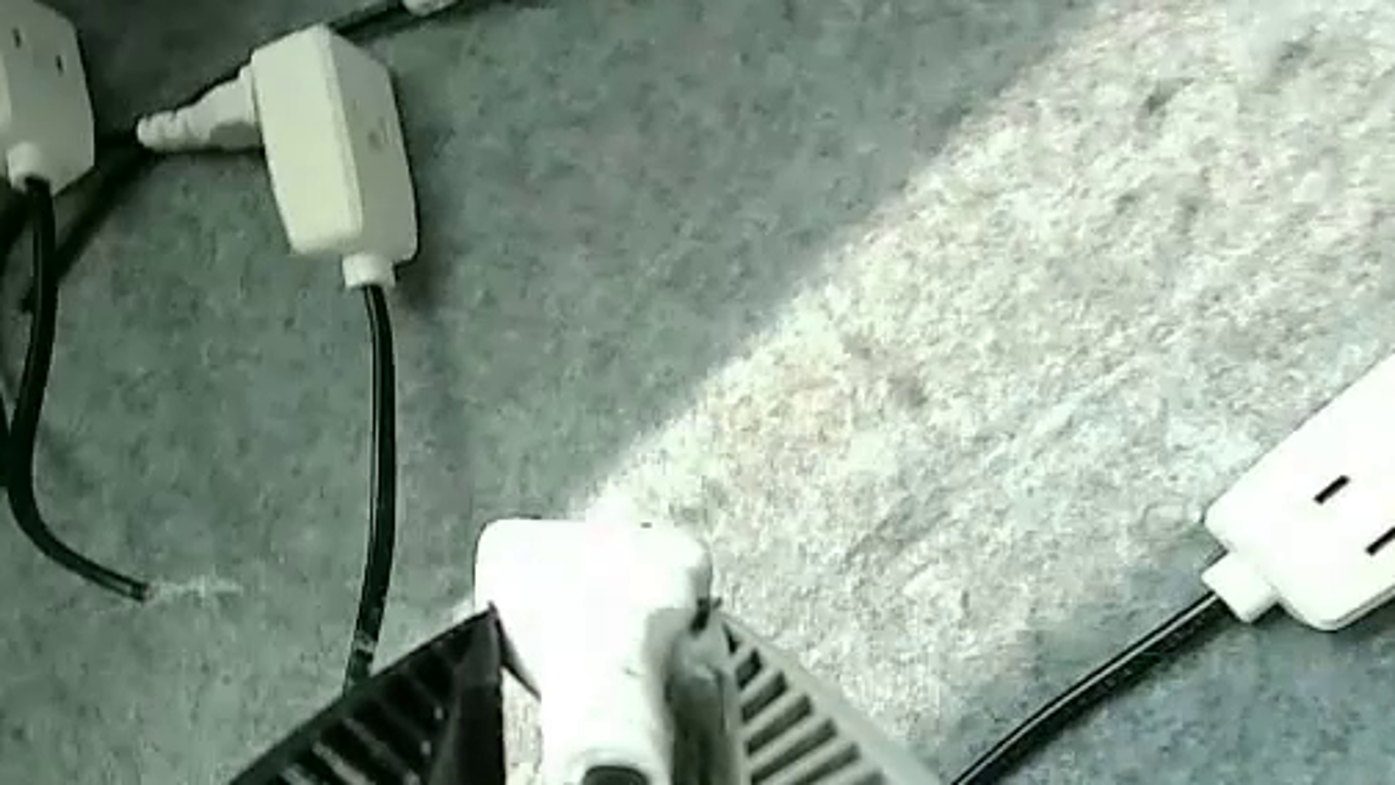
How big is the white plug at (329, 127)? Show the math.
Actual size ≈ 5.3 cm
Opposite edges: (309, 32), (362, 283)
Size in pixels = √((362 - 309)² + (283 - 32)²) = 257 px
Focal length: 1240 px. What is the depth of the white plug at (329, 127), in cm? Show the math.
Distance = focal length · actual size / size in pixels = 1240 · 5.3 / 257 = 25.6 cm
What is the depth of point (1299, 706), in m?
0.234
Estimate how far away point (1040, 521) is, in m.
0.247
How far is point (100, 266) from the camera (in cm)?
30.5
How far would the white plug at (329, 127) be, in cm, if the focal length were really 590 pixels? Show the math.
Distance = focal length · actual size / size in pixels = 590 · 5.3 / 257 = 12.2 cm
